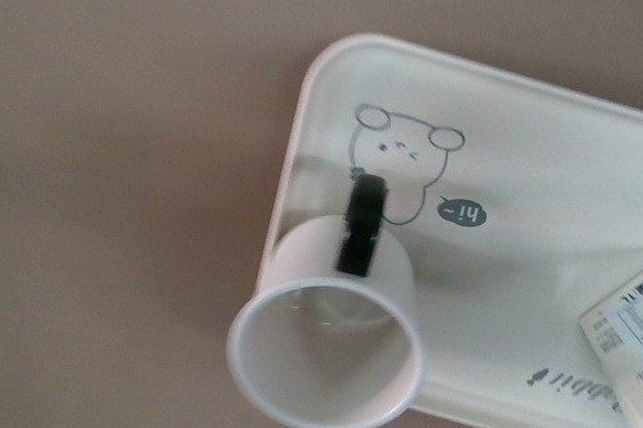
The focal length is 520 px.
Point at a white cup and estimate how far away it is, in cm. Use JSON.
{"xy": [326, 352], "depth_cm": 32.5}
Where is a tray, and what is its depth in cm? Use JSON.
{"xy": [535, 192], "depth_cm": 28.4}
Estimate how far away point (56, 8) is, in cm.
27.6
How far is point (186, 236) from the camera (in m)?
0.331
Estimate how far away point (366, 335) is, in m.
0.331
